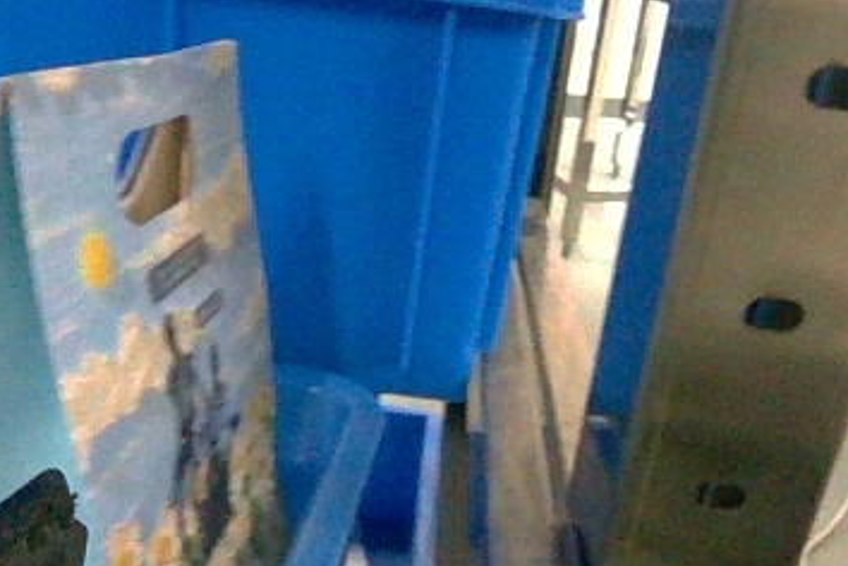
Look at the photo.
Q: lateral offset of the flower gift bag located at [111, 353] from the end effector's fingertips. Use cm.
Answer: 6.4 to the left
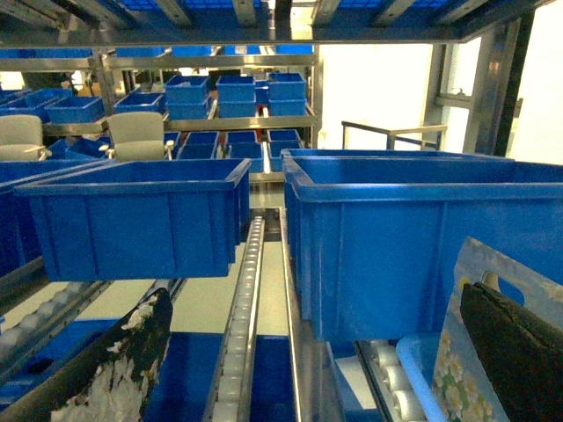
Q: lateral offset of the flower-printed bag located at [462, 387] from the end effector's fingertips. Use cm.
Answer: 12.8 to the right
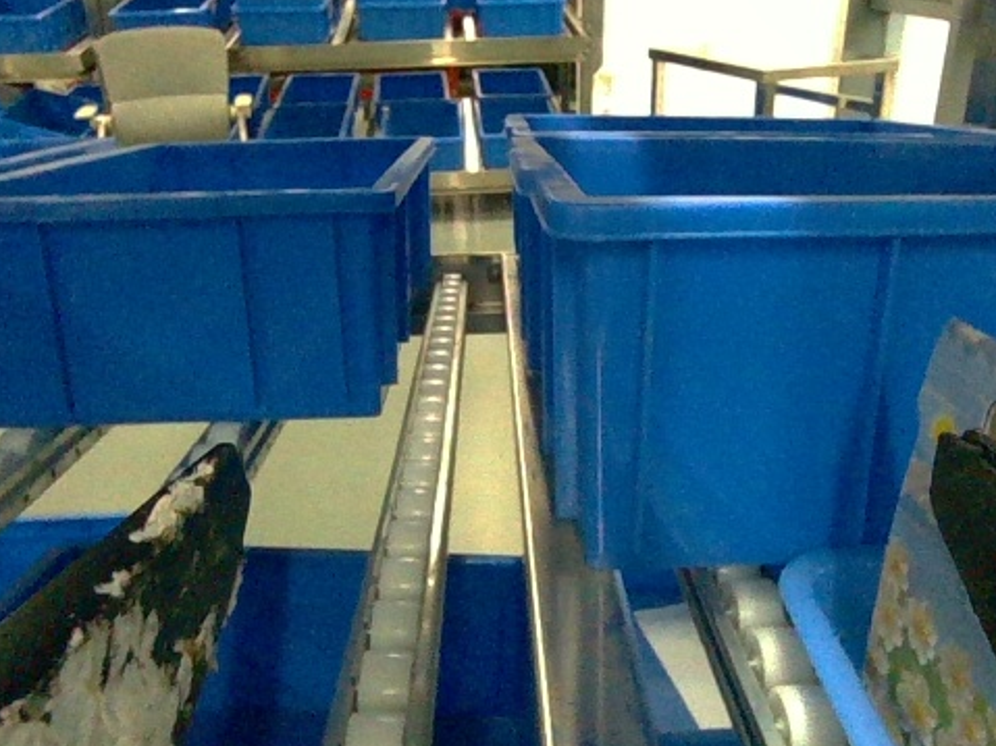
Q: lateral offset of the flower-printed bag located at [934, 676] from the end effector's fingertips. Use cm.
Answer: 12.9 to the right
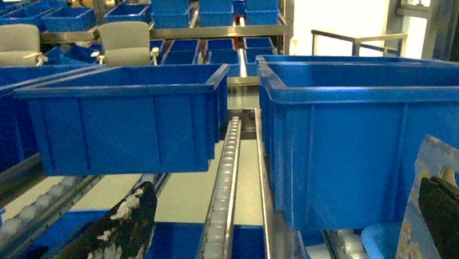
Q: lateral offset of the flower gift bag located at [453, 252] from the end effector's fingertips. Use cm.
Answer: 4.3 to the right
